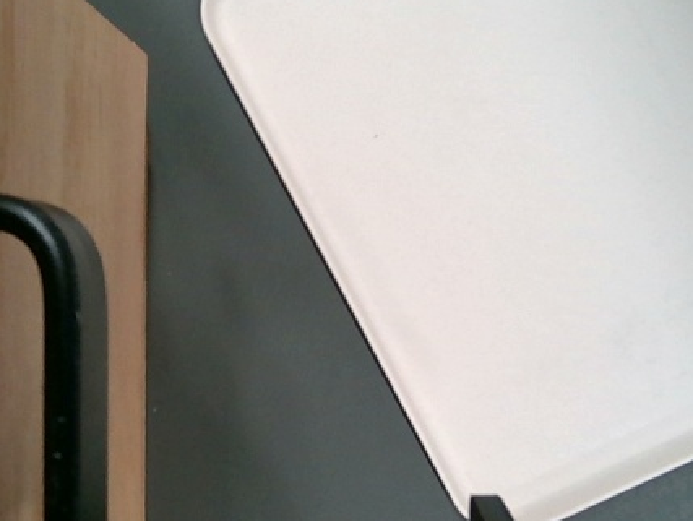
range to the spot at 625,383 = 35.9 cm
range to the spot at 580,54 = 36.5 cm
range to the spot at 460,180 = 37.0 cm
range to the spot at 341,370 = 37.6 cm
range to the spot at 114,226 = 24.3 cm
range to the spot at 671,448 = 35.6 cm
